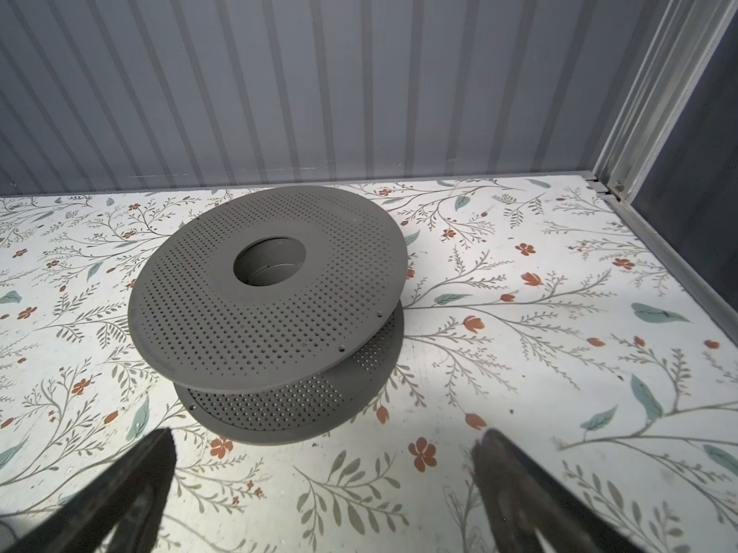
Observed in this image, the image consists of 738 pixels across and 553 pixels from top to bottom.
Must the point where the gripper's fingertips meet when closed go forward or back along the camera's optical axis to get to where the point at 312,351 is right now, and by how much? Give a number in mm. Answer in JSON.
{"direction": "forward", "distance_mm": 72}

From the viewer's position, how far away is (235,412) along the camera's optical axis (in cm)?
20.9

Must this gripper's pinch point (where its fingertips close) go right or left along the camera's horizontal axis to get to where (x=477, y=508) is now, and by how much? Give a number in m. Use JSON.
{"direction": "right", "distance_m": 0.070}

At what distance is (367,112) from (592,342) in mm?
342

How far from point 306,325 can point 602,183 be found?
0.446 metres

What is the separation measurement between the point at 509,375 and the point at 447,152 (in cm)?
31.5

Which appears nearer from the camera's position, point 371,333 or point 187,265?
point 371,333

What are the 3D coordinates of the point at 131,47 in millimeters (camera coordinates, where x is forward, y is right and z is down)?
(363, -314, -284)

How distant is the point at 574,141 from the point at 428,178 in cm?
18.8

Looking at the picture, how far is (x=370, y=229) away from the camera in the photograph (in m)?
0.243

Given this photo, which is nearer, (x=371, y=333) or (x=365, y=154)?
(x=371, y=333)

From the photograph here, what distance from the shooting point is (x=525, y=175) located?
0.420 m

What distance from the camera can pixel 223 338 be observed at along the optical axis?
0.173m

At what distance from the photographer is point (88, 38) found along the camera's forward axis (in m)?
0.355

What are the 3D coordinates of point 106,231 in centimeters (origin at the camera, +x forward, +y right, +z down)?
(37.3, -35.5, -5.7)

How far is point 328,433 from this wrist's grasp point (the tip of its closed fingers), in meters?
0.118

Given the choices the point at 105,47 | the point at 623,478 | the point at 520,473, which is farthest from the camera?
the point at 105,47

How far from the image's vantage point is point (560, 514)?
6.9 centimetres

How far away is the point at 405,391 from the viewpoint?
22.2 cm

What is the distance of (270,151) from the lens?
1.486 ft

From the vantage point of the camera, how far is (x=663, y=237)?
399 mm

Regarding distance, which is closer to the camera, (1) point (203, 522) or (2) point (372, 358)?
(1) point (203, 522)

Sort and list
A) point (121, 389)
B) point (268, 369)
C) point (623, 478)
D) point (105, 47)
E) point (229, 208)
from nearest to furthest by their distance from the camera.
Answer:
point (268, 369)
point (623, 478)
point (121, 389)
point (229, 208)
point (105, 47)

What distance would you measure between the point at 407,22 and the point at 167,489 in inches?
17.11

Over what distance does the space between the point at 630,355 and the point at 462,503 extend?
6.16 inches

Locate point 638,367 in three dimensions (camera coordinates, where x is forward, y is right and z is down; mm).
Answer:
(235, 175, 56)

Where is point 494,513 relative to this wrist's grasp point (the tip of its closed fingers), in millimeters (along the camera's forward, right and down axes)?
(-3, 48, 12)
